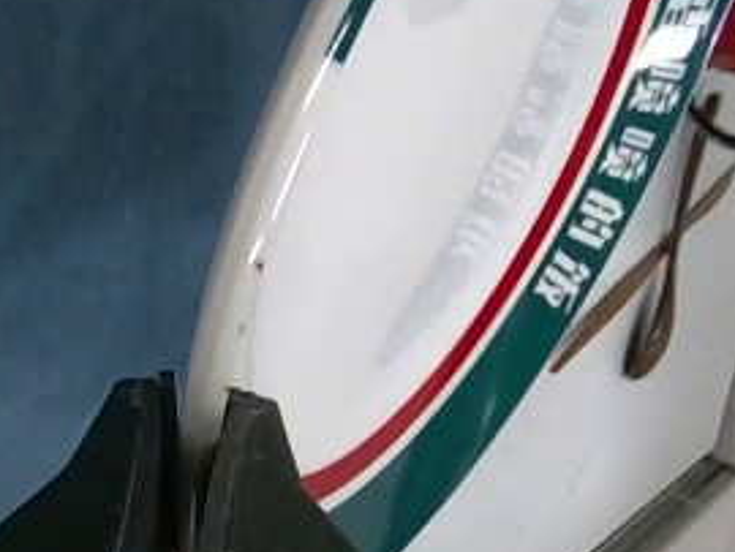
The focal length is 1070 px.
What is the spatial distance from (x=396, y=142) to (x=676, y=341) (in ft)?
1.63

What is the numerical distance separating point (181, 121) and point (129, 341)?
62mm

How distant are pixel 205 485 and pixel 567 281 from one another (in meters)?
0.18

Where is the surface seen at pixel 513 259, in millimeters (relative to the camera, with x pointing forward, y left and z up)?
(263, -34, 4)

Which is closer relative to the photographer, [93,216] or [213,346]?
[213,346]

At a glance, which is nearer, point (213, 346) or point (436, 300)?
point (213, 346)

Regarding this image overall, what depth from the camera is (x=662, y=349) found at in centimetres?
61.5

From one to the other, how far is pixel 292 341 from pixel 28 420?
108mm

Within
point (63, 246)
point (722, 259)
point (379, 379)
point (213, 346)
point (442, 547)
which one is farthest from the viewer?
point (722, 259)

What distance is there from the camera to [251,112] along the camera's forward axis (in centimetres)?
30.1

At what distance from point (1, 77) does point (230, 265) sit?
0.14 m

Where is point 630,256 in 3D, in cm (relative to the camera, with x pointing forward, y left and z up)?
(56.6, -13.2, 1.0)

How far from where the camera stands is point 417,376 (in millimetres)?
246

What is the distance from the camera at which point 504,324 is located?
26.9 cm

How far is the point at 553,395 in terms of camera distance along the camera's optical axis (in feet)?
1.78

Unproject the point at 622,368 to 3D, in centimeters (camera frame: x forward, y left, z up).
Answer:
(60.9, -13.8, -5.1)

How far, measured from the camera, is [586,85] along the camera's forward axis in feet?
0.83

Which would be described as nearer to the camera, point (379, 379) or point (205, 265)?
point (379, 379)

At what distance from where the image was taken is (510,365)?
0.898ft

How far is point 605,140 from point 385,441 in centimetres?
9.3

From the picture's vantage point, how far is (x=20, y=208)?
9.74 inches

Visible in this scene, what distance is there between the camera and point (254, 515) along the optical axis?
9.7cm

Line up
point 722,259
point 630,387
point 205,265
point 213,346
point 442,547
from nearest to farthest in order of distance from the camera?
1. point 213,346
2. point 205,265
3. point 442,547
4. point 630,387
5. point 722,259
